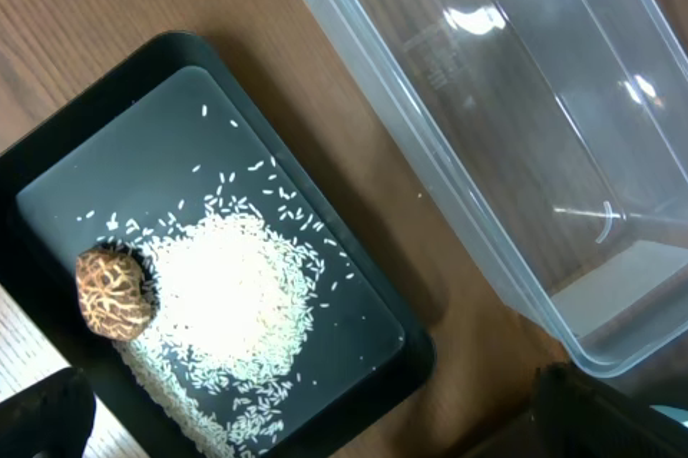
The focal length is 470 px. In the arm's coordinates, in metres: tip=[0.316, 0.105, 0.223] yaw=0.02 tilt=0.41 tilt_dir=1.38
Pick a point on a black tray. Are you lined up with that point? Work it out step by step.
Black tray: at (102, 166)
Spot straight below the gripper: (281, 255)
Gap right in the image ≈ -0.122 m
Gap up in the image ≈ 0.059 m
Image right, in the arm's axes = (cos(yaw), sin(yaw)) = (cos(0.02), sin(0.02)) = (1.000, 0.020)
Image up, in the arm's axes = (-sin(yaw), cos(yaw)) = (-0.020, 1.000)
Move = gap right × image right + gap up × image up = -0.122 × (1.000, 0.020) + 0.059 × (-0.020, 1.000) = (-0.123, 0.057) m
Goal = tip + move = (0.316, 0.105) + (-0.123, 0.057) = (0.193, 0.162) m
Length of the move = √((-0.123)² + 0.057²) = 0.136 m
Lined up (within 0.02 m)? 0.136 ≥ 0.02, so no
